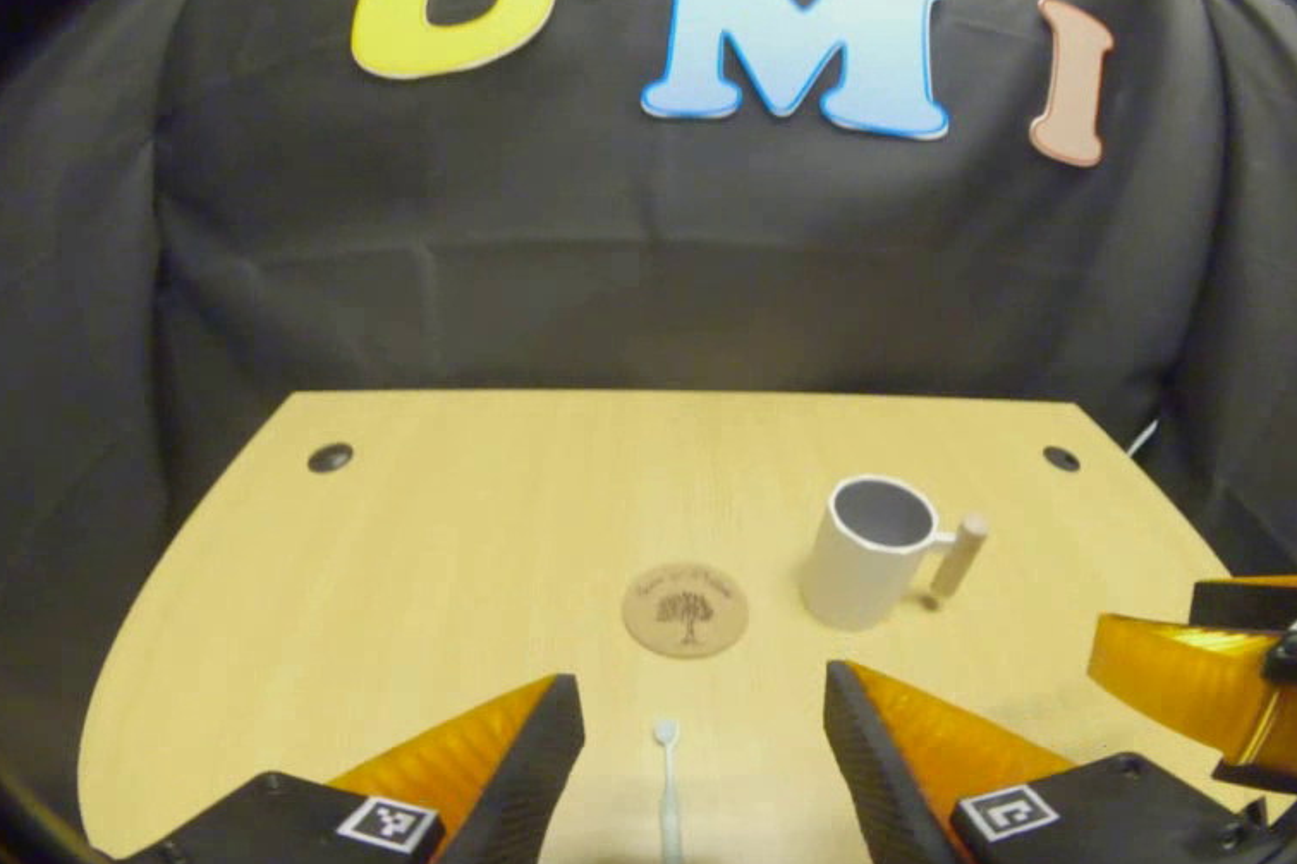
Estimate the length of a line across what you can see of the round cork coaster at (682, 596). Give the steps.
Actual size ≈ 9.6 cm
Edge pixels: (622, 611), (748, 611)
Size in the image = 748 - 622 = 126 px
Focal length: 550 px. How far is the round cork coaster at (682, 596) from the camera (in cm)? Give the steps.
Depth = focal length * actual size / size in the image = 550 * 9.6 / 126 = 41.9 cm
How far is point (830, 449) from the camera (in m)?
0.631
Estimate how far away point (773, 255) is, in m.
0.718
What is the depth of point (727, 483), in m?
0.565
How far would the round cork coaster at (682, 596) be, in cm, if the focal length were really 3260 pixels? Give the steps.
Depth = focal length * actual size / size in the image = 3260 * 9.6 / 126 = 248.4 cm
